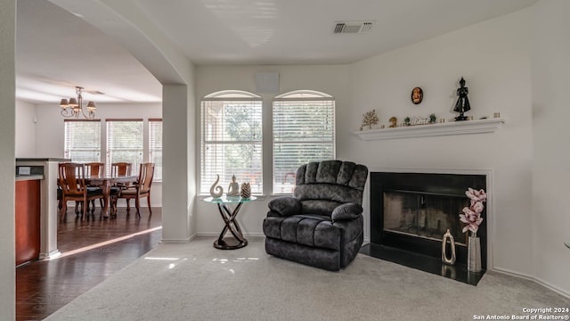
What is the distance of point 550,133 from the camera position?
247 cm

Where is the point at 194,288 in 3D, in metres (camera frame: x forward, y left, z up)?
(2.48, 0.83, -1.17)

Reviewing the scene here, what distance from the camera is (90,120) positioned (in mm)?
6801

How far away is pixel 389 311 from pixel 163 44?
348 cm

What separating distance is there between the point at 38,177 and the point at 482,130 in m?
5.04

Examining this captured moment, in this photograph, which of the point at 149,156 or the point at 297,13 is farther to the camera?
the point at 149,156

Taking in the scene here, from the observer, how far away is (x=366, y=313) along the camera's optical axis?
205cm

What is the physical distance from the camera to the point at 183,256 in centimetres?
331

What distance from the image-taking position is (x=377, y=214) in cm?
372

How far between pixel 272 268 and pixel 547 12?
11.9 feet

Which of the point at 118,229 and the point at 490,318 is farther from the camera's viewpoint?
the point at 118,229

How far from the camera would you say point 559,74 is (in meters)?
2.39

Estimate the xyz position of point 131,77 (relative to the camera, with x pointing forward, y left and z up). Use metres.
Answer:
(4.71, 2.68, 1.45)

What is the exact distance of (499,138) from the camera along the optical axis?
2832 millimetres

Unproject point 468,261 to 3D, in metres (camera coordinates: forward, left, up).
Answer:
(2.85, -1.93, -1.07)

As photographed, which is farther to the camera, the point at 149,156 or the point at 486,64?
the point at 149,156

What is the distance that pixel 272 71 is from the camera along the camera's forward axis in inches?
163

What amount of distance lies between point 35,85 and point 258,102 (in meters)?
4.54

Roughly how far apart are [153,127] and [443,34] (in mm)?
6314

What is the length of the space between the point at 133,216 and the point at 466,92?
617 centimetres

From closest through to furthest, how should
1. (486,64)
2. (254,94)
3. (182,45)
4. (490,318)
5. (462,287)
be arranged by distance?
(490,318) → (462,287) → (486,64) → (182,45) → (254,94)

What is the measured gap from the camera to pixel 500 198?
2822 millimetres

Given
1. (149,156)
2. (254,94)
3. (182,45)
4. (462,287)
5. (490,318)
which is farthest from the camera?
(149,156)
